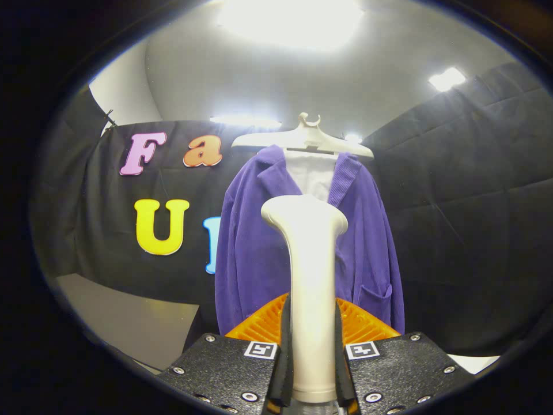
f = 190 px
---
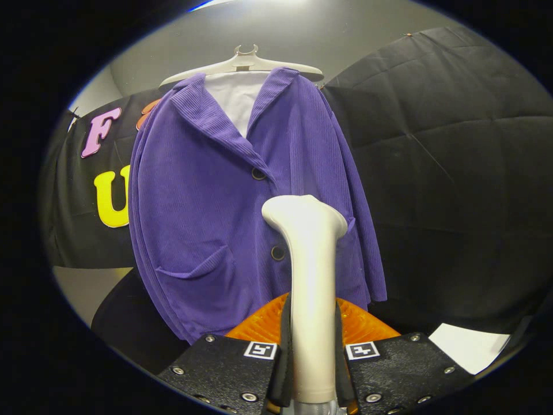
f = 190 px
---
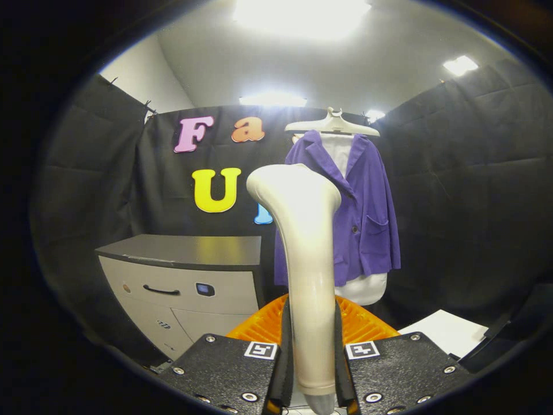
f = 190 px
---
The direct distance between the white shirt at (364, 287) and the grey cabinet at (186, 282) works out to 23.0 in.
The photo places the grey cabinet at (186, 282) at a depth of 15.5 in.
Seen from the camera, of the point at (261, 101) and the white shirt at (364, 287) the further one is the point at (261, 101).
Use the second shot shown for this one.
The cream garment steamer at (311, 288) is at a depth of 4.5 in.
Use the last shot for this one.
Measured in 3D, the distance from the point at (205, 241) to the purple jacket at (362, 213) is 21.2 in.
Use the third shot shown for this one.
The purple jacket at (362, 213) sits 23.0 in from the camera.
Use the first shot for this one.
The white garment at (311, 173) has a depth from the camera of 16.3 in.
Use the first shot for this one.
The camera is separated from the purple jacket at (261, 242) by 13.4 in.
